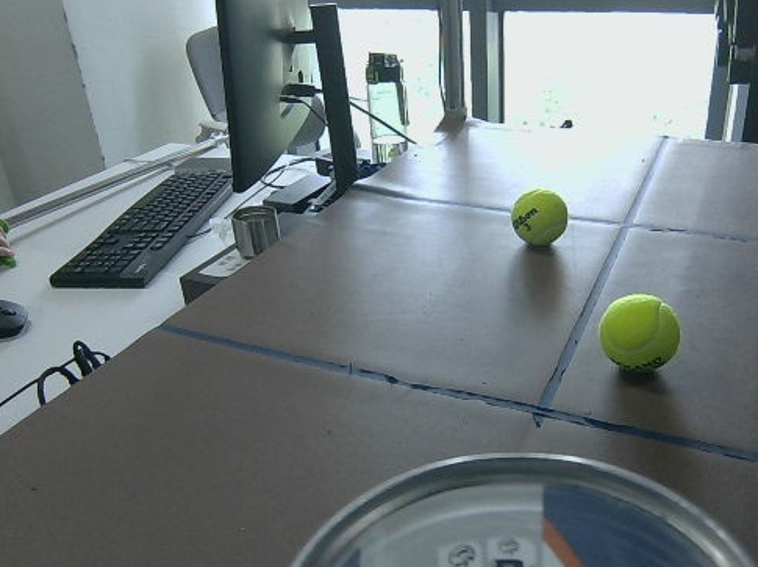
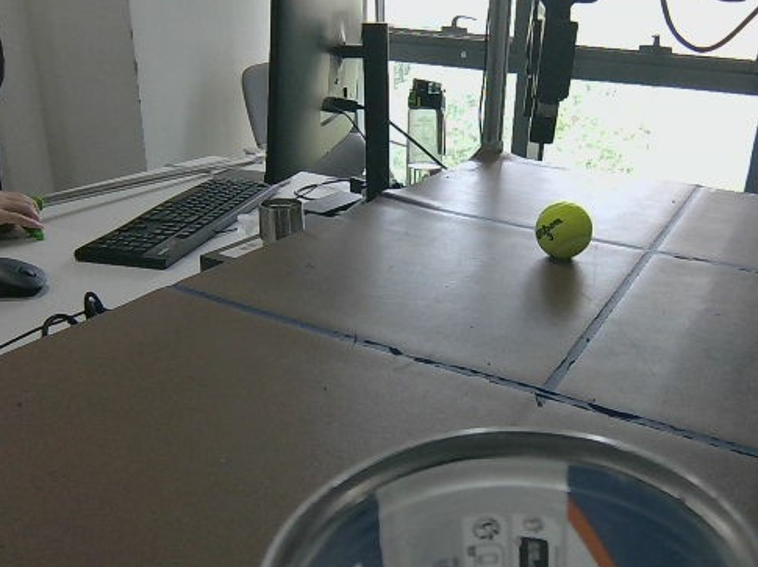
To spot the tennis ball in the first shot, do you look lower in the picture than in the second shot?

Yes.

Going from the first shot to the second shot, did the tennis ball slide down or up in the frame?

Up.

